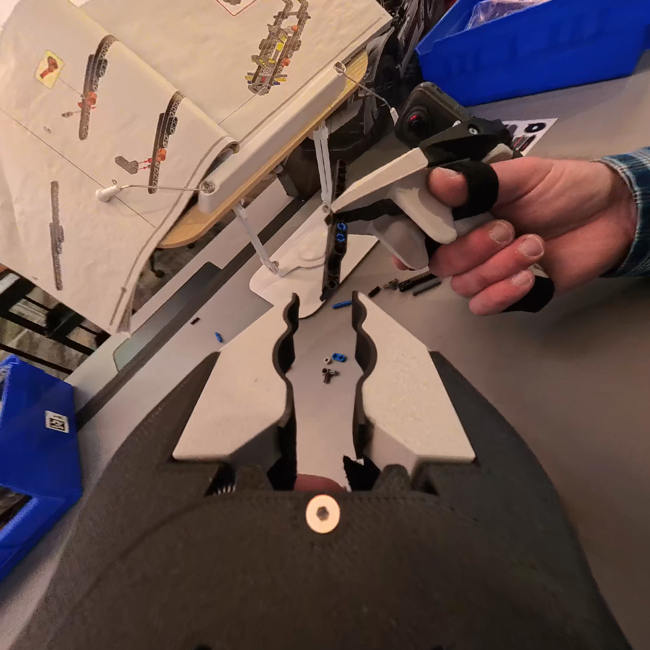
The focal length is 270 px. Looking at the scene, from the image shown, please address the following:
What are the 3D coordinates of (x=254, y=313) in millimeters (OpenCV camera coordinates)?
(-106, -18, 411)

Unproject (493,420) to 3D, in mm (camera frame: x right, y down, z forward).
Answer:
(43, 25, 70)

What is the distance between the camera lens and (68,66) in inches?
8.91

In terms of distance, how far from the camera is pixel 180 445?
65 millimetres

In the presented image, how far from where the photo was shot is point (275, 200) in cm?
59.5

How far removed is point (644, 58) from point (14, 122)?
0.714 metres

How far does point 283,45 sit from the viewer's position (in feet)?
0.934

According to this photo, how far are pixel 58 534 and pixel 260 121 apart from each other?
528mm

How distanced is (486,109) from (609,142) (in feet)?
0.683

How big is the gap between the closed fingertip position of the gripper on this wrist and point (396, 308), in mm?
175

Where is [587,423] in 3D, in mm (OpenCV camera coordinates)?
(180, 68, 187)

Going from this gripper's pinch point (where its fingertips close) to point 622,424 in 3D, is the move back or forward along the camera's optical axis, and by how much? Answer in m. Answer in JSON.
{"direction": "forward", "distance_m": 0.028}

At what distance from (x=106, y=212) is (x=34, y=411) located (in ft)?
1.145

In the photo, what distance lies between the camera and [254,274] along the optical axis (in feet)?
1.512

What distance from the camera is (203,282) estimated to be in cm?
53.1

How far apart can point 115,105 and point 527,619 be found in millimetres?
362

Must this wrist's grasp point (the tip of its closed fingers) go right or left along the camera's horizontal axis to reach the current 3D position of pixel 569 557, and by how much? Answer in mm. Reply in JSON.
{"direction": "right", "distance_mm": 42}

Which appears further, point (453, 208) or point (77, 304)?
point (77, 304)

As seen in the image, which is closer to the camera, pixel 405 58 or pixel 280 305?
pixel 280 305

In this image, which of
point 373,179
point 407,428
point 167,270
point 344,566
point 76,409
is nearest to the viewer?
point 344,566

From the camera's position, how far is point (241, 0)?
0.926 ft

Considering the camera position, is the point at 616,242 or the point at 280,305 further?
the point at 616,242

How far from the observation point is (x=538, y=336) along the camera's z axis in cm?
22.9

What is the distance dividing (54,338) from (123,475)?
2.139 metres

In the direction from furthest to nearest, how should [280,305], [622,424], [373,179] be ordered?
[622,424] > [373,179] > [280,305]

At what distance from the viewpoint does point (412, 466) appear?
62 mm

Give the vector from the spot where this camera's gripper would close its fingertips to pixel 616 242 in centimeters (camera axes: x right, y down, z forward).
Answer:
(18.9, -3.8, 2.5)
